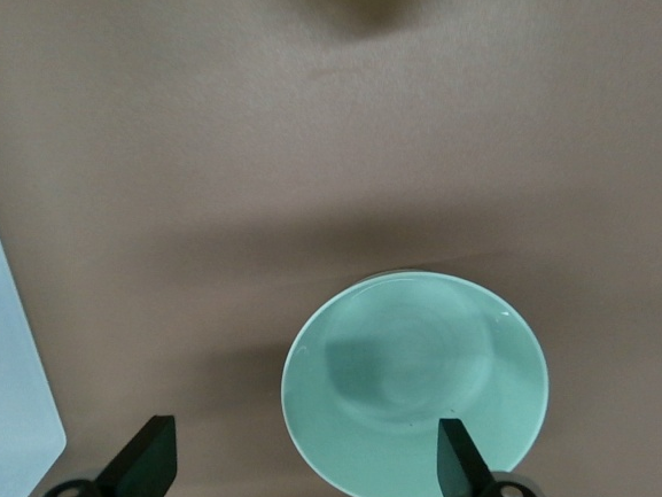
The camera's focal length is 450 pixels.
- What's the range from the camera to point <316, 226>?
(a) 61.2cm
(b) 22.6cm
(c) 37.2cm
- b
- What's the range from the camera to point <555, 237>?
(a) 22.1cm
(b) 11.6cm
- a
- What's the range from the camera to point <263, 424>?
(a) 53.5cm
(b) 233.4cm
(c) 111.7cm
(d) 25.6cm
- d
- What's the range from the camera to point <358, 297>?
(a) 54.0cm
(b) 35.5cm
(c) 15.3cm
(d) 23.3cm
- d
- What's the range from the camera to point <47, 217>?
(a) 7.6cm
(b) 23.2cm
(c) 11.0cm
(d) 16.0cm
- b
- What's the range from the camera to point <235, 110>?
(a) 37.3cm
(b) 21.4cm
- b
